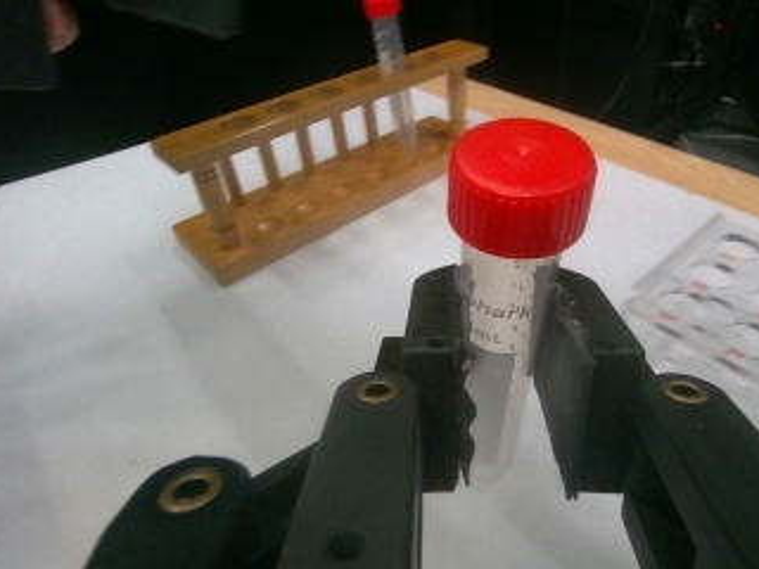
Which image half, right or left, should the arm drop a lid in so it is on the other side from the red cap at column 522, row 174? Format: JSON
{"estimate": "left"}
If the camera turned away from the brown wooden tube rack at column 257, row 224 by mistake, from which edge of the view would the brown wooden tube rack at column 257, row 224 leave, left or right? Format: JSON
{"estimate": "left"}
